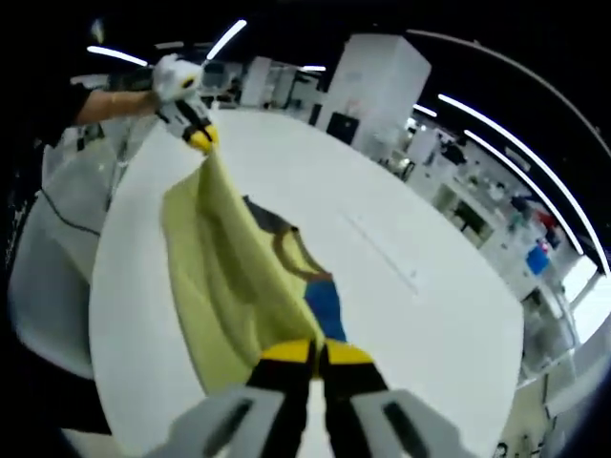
depth reading for the spot at (469,135):
136 inches
depth of the blue template near (325,304):
11 inches
the spot at (244,100) z-depth:
162 inches
Euclidean distance the blue template near (325,304) to the spot at (469,135):
235 inches
